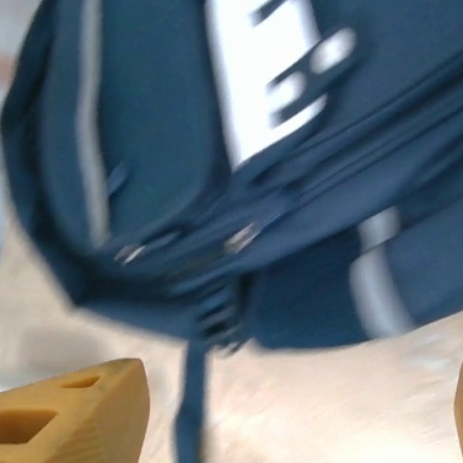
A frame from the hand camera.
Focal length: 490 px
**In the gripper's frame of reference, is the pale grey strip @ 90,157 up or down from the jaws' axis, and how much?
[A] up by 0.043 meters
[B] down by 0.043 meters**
[B] down by 0.043 meters

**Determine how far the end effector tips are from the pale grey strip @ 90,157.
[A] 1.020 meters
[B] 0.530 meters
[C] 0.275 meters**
[C] 0.275 meters

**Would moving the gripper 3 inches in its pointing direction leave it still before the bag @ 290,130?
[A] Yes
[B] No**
[A] Yes

